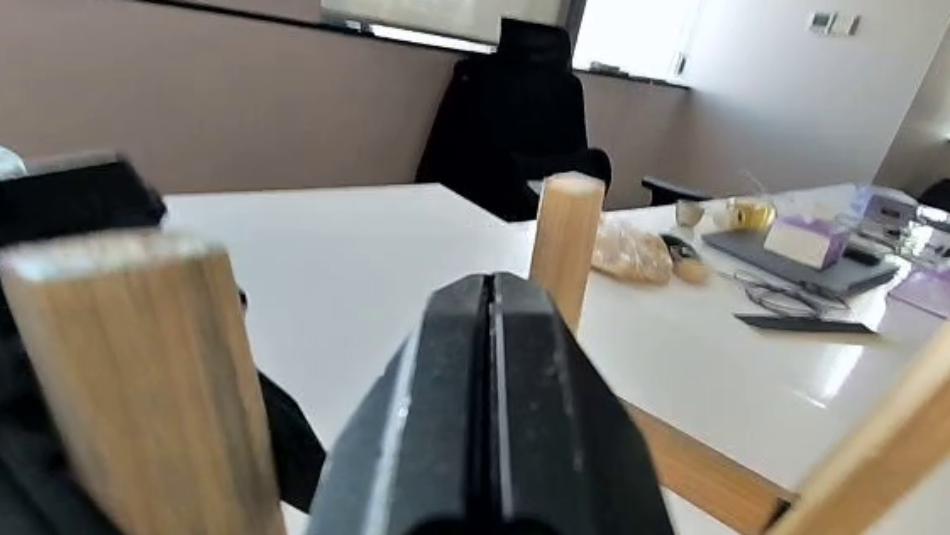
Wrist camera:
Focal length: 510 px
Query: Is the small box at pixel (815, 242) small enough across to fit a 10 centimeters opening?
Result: yes
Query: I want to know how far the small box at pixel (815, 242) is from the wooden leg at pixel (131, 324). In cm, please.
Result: Best guess: 95.5 centimeters.
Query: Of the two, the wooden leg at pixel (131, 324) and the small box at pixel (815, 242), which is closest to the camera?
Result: That would be the wooden leg.
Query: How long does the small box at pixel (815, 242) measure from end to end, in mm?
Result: It's about 124 millimeters long.
